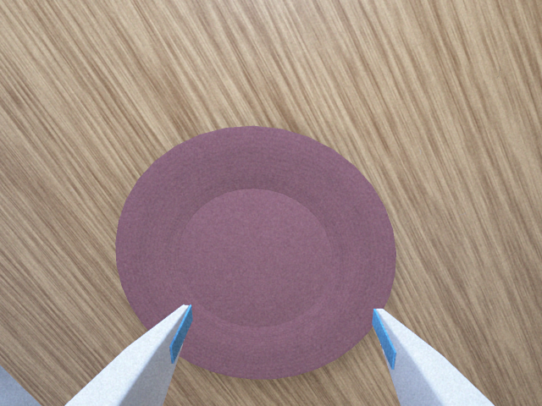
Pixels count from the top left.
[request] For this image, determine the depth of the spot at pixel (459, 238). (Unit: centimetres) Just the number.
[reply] 25.0
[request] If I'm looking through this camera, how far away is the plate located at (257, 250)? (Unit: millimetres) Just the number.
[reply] 257
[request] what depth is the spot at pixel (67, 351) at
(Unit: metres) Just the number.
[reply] 0.303
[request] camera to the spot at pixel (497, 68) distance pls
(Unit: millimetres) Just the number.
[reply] 212
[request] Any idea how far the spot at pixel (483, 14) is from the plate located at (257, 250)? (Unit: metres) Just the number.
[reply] 0.240
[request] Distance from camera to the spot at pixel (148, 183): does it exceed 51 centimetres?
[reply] Nope
